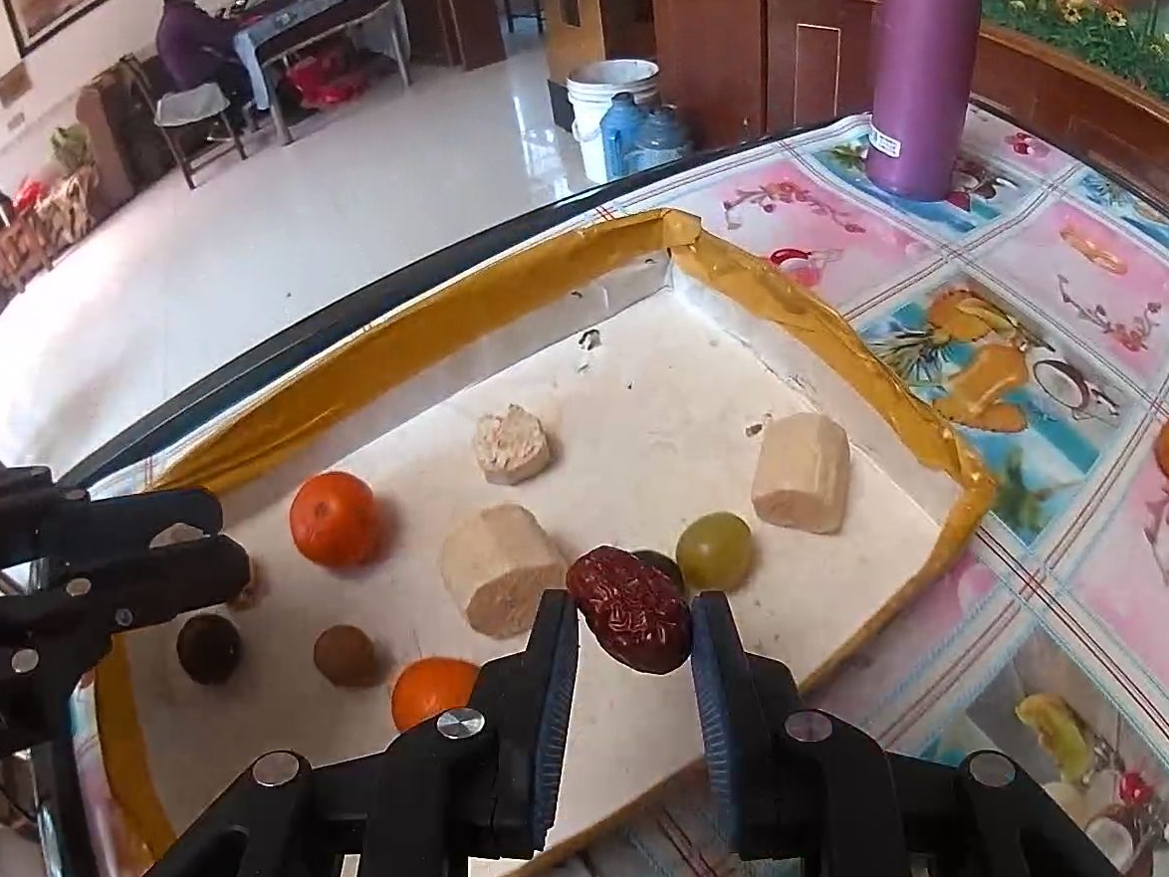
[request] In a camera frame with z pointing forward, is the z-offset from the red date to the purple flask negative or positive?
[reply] Positive.
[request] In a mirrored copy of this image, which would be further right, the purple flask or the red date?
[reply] The red date.
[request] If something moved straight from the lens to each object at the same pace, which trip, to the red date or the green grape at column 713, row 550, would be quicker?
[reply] The red date.
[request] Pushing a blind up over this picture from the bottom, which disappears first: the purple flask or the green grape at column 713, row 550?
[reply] The green grape.
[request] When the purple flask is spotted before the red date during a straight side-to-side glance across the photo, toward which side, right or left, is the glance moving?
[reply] Left.
